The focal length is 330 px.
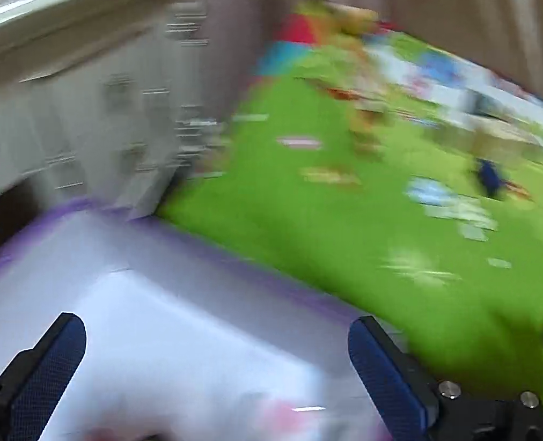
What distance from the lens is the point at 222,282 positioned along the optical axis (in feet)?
0.86

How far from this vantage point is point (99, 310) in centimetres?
31.5

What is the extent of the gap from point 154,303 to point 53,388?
26.5cm

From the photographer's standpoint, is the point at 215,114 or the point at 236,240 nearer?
the point at 236,240

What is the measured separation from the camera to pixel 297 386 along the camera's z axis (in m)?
0.28

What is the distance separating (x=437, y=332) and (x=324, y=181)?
14.6 centimetres

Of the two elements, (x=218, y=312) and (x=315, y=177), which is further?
(x=218, y=312)

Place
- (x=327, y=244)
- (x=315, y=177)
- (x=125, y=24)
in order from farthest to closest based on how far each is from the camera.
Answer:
(x=125, y=24), (x=315, y=177), (x=327, y=244)

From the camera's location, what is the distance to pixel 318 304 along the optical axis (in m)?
0.22

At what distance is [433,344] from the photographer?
0.21 metres

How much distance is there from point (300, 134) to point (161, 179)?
0.35 m

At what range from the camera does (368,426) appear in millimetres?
181

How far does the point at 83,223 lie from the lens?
0.954ft

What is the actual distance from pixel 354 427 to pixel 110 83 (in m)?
0.46

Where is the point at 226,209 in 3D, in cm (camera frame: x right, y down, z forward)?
(-3.6, -0.9, 26.4)

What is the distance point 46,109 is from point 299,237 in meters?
0.31

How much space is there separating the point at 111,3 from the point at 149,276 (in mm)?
326

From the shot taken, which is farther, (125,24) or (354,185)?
(125,24)

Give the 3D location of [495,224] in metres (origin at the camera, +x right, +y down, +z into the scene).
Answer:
(0.245, 0.004, 0.299)

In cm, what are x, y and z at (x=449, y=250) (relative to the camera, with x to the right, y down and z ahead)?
(16.2, 2.6, 26.7)

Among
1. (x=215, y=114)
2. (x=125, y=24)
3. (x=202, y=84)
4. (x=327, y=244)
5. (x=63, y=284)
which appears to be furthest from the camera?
(x=215, y=114)

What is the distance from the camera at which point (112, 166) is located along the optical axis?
427 mm

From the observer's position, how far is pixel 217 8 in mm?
595
